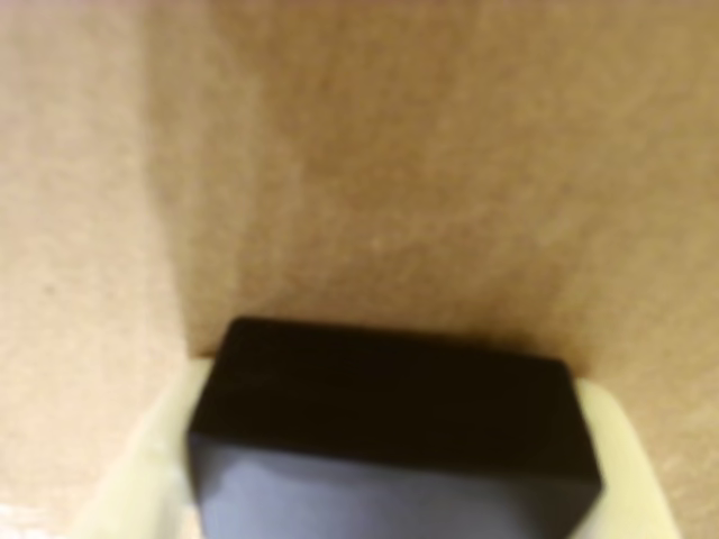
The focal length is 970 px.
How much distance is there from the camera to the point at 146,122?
79mm

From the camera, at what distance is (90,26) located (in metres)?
0.073

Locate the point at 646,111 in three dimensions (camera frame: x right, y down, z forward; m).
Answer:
(0.024, -0.013, 0.079)

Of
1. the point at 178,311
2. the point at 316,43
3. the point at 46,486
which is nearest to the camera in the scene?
the point at 316,43

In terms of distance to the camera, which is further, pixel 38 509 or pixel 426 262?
pixel 38 509

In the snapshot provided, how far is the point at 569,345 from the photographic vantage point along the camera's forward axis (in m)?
0.099

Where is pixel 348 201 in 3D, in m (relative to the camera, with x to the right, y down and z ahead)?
(-0.001, -0.005, 0.085)

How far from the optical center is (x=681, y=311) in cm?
9.6

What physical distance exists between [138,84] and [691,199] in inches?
1.93

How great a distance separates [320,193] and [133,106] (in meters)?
0.018

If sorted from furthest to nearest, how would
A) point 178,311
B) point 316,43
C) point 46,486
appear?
point 46,486
point 178,311
point 316,43

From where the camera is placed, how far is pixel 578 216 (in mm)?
87

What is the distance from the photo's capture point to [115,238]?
3.45 inches

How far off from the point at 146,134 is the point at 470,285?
0.111ft

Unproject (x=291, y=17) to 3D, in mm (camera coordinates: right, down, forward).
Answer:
(-5, -19, 73)

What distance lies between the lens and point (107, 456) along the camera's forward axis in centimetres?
11.2

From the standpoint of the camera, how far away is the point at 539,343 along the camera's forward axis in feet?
0.322

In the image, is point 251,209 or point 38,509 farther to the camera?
point 38,509

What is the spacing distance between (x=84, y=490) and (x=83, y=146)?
0.054 m

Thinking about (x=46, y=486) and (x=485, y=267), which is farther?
(x=46, y=486)

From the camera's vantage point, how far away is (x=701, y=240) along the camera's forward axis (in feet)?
0.292
